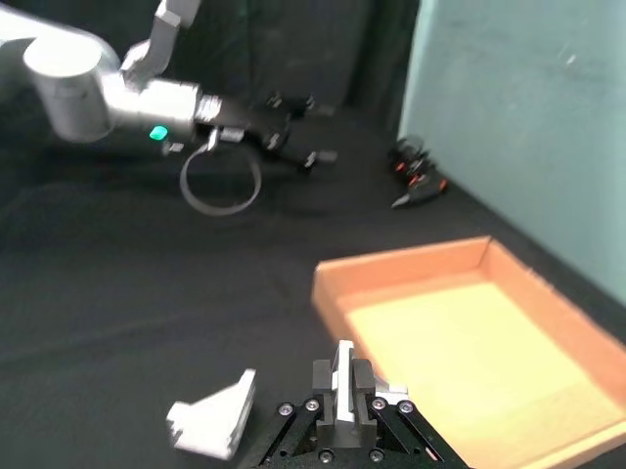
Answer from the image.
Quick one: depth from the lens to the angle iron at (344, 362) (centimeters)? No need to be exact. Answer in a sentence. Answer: The distance from the camera to the angle iron at (344, 362) is 15 centimeters.
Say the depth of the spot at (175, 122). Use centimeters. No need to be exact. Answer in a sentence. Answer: In camera coordinates, the spot at (175, 122) has a depth of 38 centimeters.
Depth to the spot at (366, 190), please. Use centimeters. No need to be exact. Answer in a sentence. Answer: Relative to the camera, the spot at (366, 190) sits at a depth of 55 centimeters.
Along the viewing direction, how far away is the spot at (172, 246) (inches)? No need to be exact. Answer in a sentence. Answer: In this image, the depth of the spot at (172, 246) is roughly 16 inches.
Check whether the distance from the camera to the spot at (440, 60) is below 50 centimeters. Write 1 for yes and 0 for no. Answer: 0
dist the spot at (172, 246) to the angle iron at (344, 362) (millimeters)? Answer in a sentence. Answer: A string stretched from the spot at (172, 246) to the angle iron at (344, 362) would measure 292 millimeters.
